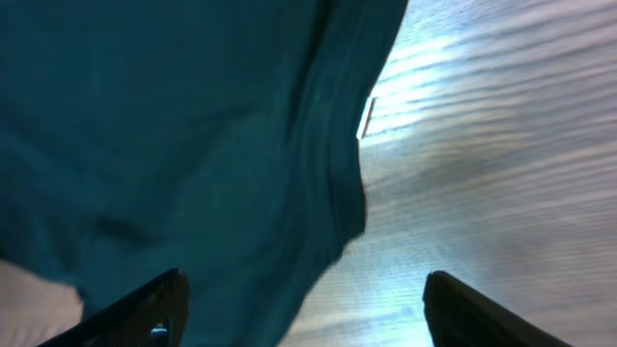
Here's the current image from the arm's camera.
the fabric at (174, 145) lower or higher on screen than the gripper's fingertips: higher
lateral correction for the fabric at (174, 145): left
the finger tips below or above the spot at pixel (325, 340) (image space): above
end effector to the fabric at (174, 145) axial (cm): 16
